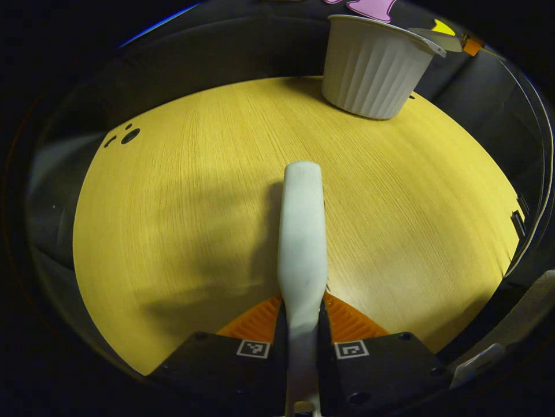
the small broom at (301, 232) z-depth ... 12 cm
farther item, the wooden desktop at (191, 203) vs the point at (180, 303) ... the wooden desktop at (191, 203)
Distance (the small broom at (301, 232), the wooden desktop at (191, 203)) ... 14 cm
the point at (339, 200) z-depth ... 20 cm
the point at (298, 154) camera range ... 24 cm
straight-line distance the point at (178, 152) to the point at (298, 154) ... 17 cm
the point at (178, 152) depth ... 23 cm
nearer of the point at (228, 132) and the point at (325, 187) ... the point at (325, 187)
